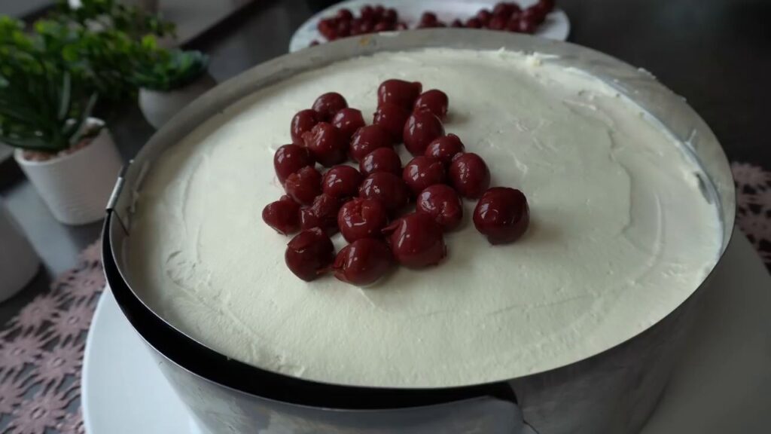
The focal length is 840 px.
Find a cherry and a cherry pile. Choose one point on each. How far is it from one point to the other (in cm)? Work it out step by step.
Cherry: at (416, 240), depth ≈ 33.4 cm
Cherry pile: at (382, 186), depth ≈ 35.2 cm
Gap across the image ≈ 2.6 cm
Depth gap = 35.2 - 33.4 = 1.8 cm
Distance = sqrt(gap across the image^2 + depth gap^2) = sqrt(2.6^2 + 1.8^2) = 3.2 cm
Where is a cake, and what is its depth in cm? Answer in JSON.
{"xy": [483, 289], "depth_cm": 33.9}
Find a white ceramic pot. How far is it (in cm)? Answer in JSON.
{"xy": [76, 180], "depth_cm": 52.5}
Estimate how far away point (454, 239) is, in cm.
35.6
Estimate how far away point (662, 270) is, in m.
0.35
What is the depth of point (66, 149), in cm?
51.6
